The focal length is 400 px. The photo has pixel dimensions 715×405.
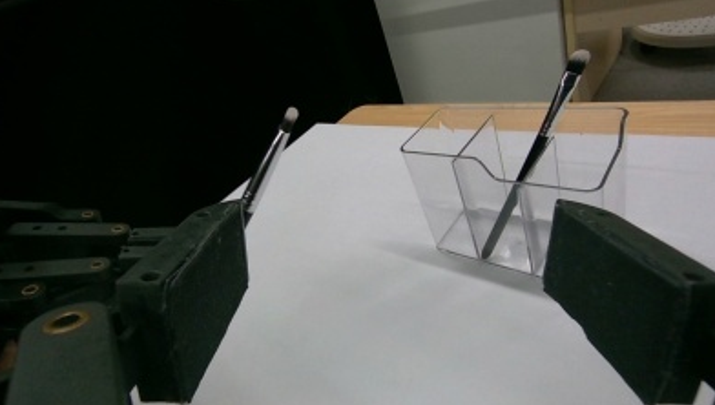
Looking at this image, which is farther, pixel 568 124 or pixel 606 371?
pixel 568 124

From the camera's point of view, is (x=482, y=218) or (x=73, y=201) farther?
(x=73, y=201)

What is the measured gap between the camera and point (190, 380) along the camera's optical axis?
0.072 meters

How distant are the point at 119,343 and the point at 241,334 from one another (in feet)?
0.978

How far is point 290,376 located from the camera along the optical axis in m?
0.287

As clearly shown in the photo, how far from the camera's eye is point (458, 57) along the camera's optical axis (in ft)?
4.996

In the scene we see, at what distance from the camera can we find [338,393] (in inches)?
10.36

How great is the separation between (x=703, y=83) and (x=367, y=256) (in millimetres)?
1593

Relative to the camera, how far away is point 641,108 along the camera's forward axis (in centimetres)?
41.0

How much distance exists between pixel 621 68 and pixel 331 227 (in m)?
1.727

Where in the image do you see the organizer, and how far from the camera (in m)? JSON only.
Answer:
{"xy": [595, 161], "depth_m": 0.247}

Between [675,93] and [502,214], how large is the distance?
60.26 inches

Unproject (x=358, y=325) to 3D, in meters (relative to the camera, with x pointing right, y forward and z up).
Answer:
(0.001, 0.301, -0.093)

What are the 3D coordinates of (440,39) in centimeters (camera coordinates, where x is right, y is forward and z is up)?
(32.0, 151.4, 63.0)

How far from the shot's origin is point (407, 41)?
159.1 cm

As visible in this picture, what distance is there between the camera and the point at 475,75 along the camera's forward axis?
153.5cm

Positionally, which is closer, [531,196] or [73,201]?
[531,196]

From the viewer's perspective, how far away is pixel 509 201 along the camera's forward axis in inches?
9.59
